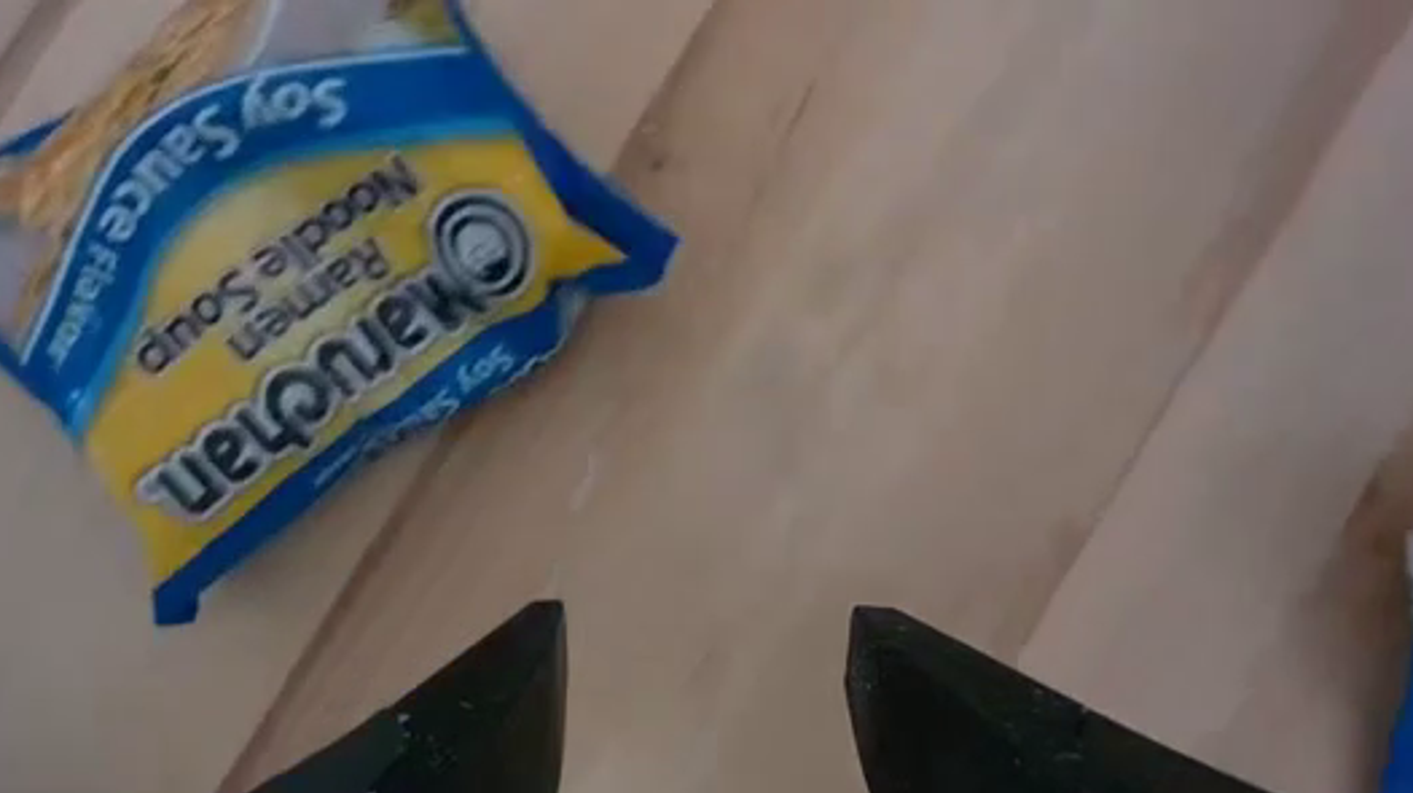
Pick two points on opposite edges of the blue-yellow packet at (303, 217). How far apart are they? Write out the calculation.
Physical size ~ 12.1 cm
Opposite edges: (46, 404), (498, 76)
Size in the image = sqrt((498 - 46)**2 + (404 - 76)**2) = 558 px
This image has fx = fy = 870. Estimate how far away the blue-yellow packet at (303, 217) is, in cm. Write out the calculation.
Depth = focal length * physical size / size in the image = 870 * 12.1 / 558 = 18.9 cm
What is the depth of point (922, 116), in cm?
20.2
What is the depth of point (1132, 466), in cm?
19.7
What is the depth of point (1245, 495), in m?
0.195
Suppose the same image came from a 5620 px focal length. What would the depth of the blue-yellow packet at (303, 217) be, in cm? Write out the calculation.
Depth = focal length * physical size / size in the image = 5620 * 12.1 / 558 = 121.9 cm
